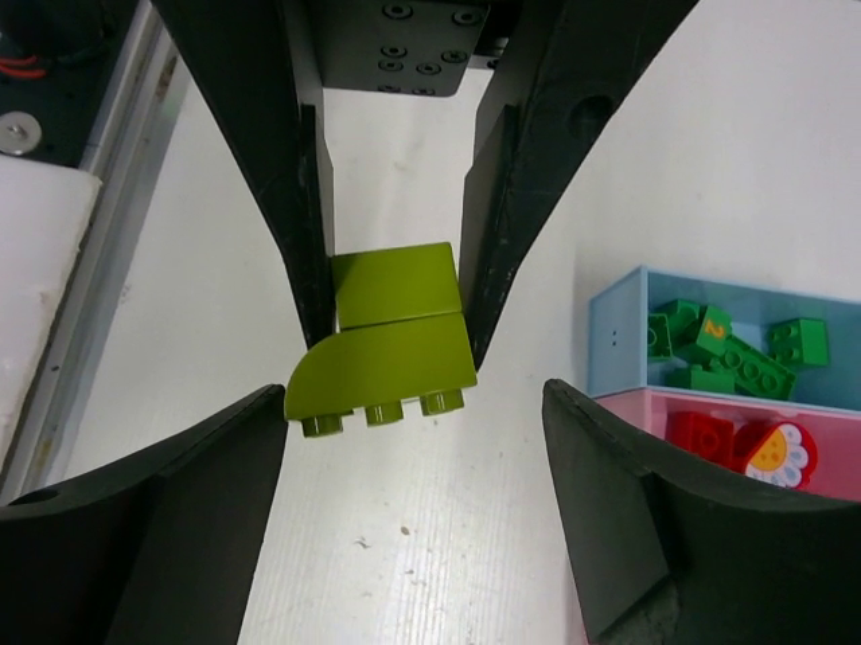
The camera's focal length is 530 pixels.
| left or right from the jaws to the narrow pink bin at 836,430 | right |
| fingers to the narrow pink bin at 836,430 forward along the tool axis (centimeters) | 8.6 |
